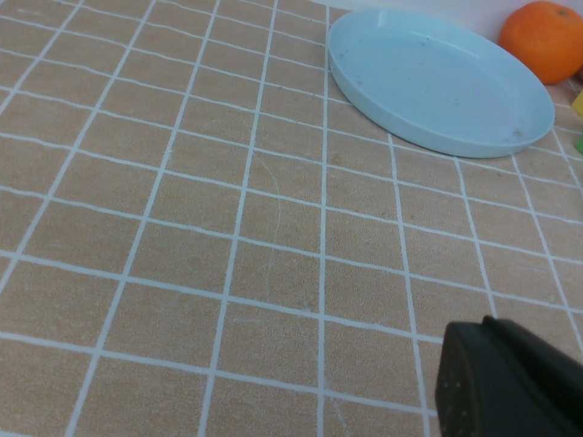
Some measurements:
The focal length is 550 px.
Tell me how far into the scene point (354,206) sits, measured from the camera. Roughly 0.335 m.
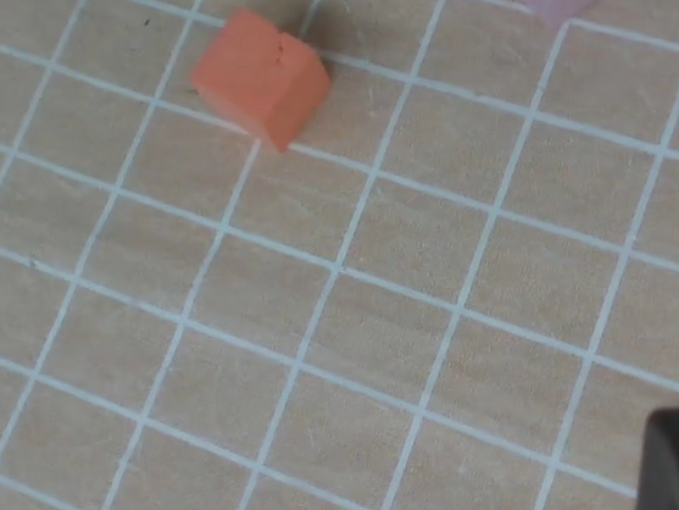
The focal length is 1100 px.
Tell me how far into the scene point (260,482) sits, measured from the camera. Roughly 0.404 m.
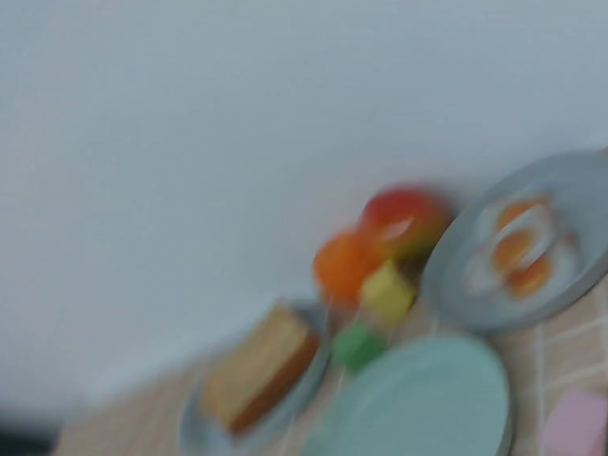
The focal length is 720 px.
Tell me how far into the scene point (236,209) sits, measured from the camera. Roughly 0.728 m.
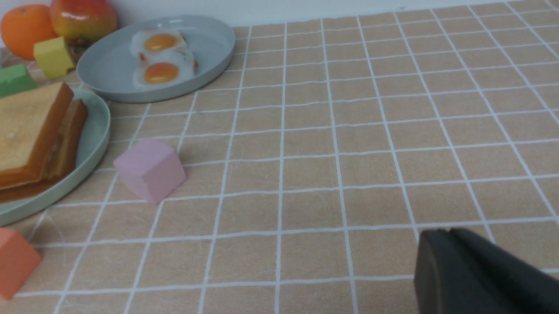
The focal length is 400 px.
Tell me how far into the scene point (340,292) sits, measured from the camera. Roughly 0.250 m.
